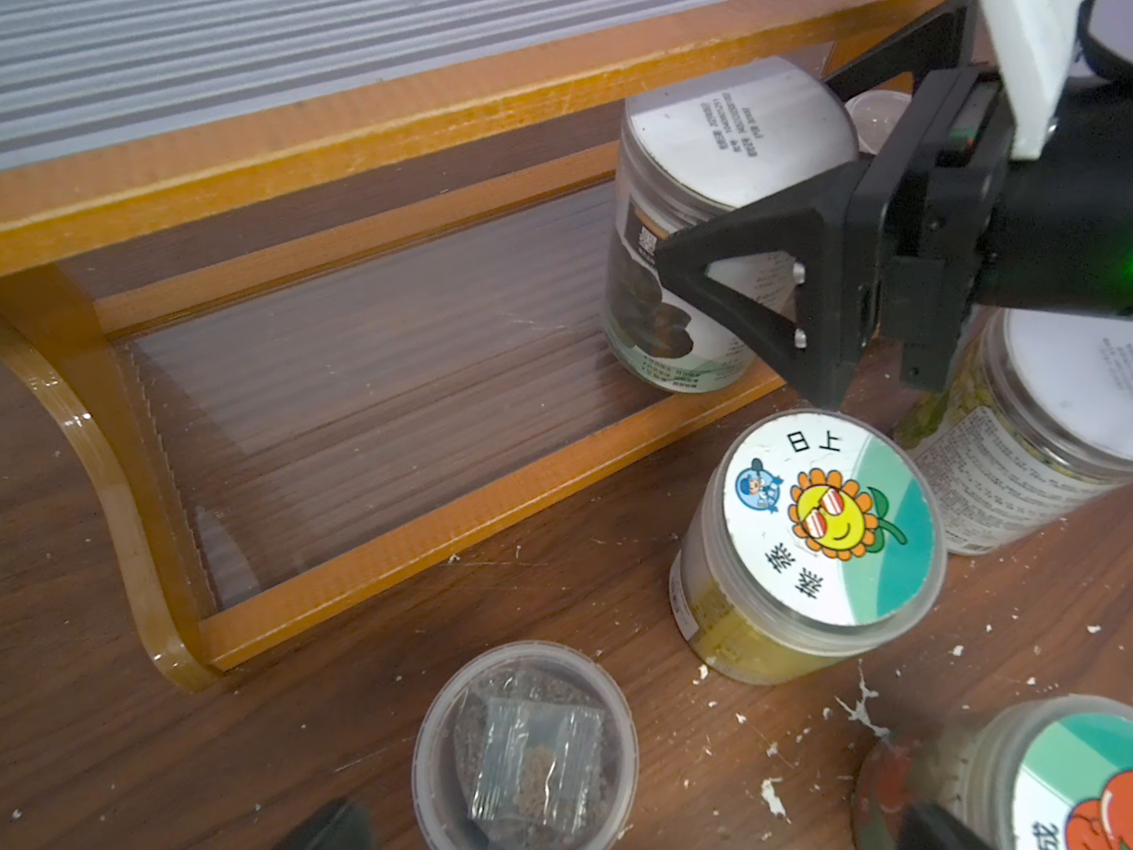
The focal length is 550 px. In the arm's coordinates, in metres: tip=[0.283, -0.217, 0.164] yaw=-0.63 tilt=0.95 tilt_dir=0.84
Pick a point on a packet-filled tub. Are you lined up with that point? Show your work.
Packet-filled tub: pixel (523, 757)
Spot straight below the gripper: (588, 804)
Gap right in the image ≈ -0.021 m
Gap up in the image ≈ 0.012 m
Image right, in the arm's axes = (cos(yaw), sin(yaw)) = (cos(-0.63), sin(-0.63)) = (0.808, -0.589)
Image up, in the arm's axes = (-sin(yaw), cos(yaw)) = (0.589, 0.808)
Move = gap right × image right + gap up × image up = -0.021 × (0.808, -0.589) + 0.012 × (0.589, 0.808) = (-0.010, 0.022) m
Target = tip + move = (0.283, -0.217) + (-0.010, 0.022) = (0.273, -0.195) m
Length of the move = √((-0.010)² + 0.022²) = 0.024 m
Lined up (within 0.02 m)? 0.024 ≥ 0.02, so no
